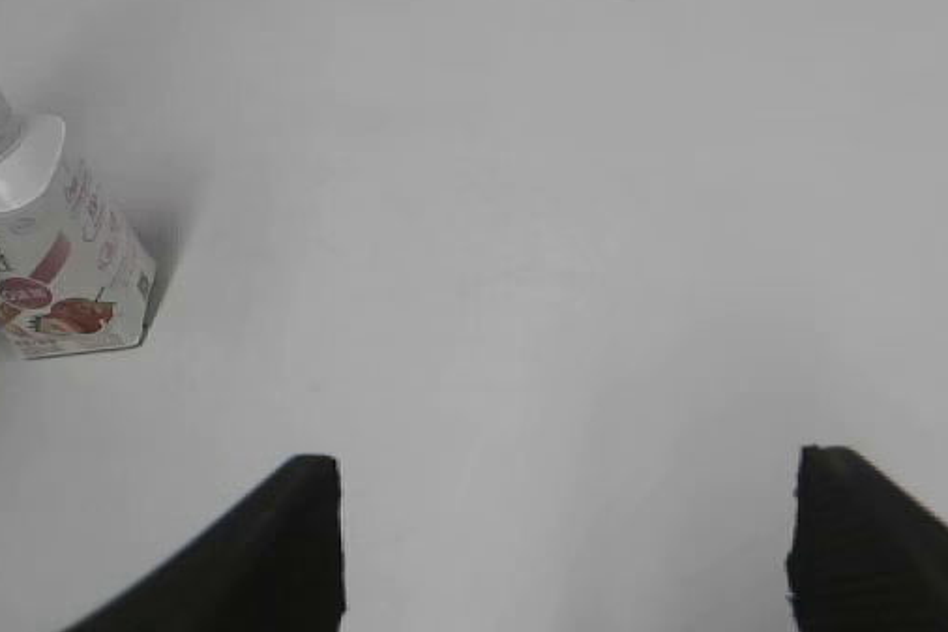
gripper to the bottle: go left or go right? Answer: left
Going 40 cm along the direction the fingers point: short of the bottle still? Reply YES or NO. Answer: NO.
